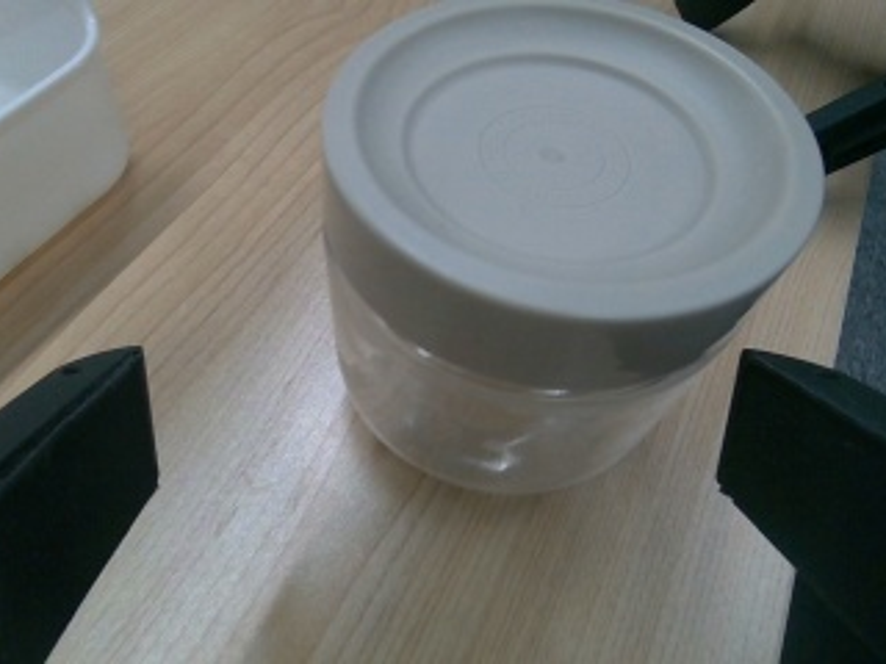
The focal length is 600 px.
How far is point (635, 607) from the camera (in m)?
0.138
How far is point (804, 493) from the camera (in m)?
0.073
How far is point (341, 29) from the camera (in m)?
0.264
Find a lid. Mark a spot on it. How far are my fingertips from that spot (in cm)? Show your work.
Where the fingertips would meet: pixel (439, 366), depth ≈ 11.2 cm
Lid: pixel (577, 178), depth ≈ 9.8 cm
Forward = object depth - fingertip depth = 9.8 - 11.2 = -1.4 cm
Right of the fingertips ≈ 2.1 cm
Down from the fingertips ≈ -3.2 cm
Distance = sqrt(forward^2 + right^2 + down^2) = sqrt((-1.4)^2 + 2.1^2 + (-3.2)^2) = 4.1 cm
